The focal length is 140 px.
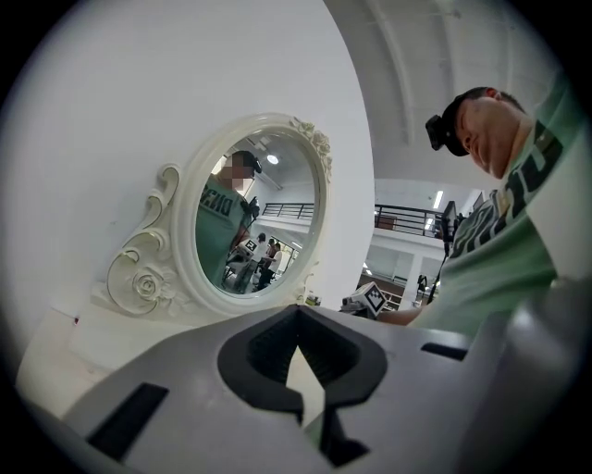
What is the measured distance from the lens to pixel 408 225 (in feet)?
13.491

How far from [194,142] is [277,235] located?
37.2 cm

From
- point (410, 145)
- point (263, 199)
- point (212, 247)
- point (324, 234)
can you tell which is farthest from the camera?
point (410, 145)

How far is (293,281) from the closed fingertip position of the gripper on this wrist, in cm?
45.1

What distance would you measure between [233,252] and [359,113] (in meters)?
1.334

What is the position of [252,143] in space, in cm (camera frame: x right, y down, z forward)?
(-12.4, -26.6, 35.1)

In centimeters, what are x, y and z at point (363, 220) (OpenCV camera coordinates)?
(59.8, -13.9, 116.1)

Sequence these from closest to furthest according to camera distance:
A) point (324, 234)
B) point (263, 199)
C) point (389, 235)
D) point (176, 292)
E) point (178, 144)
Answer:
point (178, 144) < point (176, 292) < point (263, 199) < point (324, 234) < point (389, 235)

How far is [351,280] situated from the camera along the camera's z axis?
115.1cm

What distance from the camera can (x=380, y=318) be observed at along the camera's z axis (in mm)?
284

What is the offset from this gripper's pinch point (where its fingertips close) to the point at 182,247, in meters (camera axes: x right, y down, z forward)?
(-0.248, -0.030, 0.139)

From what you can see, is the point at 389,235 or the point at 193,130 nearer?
the point at 193,130

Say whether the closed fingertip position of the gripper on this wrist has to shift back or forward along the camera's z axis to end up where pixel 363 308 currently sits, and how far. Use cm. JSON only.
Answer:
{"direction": "forward", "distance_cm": 16.4}

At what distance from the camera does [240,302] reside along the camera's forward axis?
398 millimetres

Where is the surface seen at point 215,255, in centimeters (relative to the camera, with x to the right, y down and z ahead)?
(-21.5, 5.2, 34.5)

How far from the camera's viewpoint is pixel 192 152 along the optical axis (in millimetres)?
229

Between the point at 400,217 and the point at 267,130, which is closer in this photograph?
the point at 267,130

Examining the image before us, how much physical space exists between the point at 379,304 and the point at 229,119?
57.1cm

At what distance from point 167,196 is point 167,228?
6.2 cm

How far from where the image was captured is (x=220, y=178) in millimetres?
311

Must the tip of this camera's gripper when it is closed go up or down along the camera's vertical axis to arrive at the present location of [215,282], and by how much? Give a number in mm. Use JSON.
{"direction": "down", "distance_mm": 77}

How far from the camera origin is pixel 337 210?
0.724 metres

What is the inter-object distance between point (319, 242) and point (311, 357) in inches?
21.47

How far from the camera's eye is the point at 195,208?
0.871 ft

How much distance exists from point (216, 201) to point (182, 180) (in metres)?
0.100

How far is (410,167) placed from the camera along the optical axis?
3.424 metres

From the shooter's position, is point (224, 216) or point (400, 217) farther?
point (400, 217)
